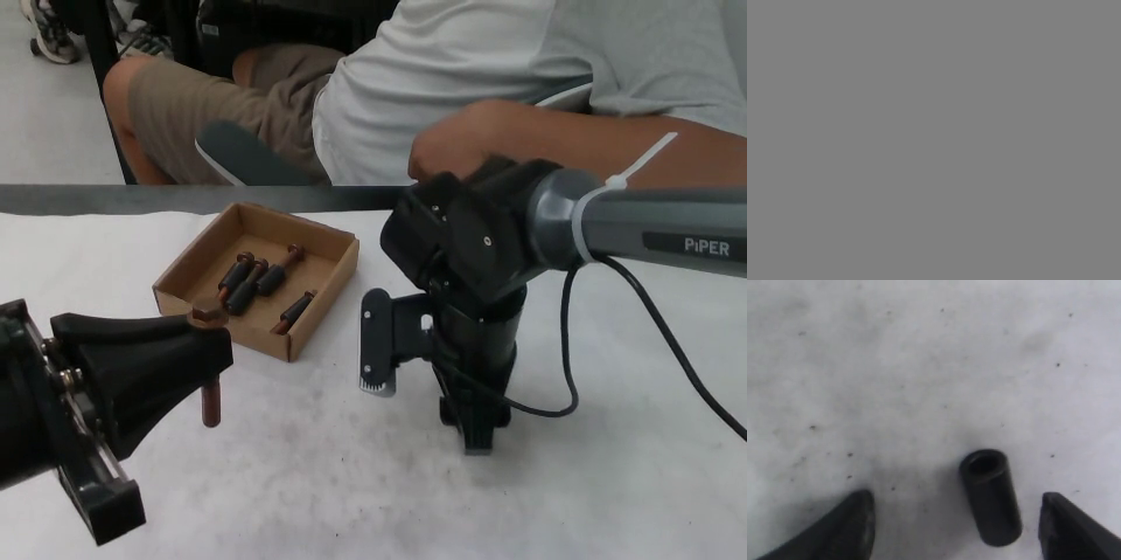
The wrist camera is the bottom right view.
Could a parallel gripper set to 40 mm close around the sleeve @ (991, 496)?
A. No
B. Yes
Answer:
B
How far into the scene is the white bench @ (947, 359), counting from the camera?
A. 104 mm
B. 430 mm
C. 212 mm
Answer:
A
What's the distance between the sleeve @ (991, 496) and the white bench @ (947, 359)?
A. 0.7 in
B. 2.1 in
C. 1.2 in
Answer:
B
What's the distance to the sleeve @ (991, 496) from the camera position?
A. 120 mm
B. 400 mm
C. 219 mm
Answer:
A
